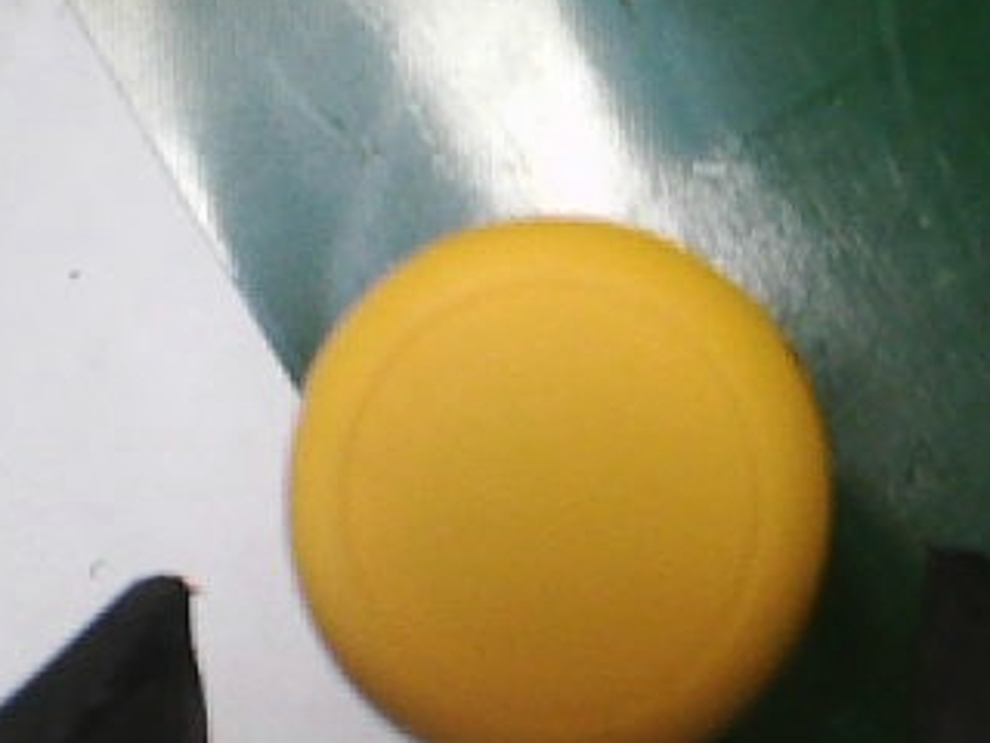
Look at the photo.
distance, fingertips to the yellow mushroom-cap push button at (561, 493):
1.6 cm
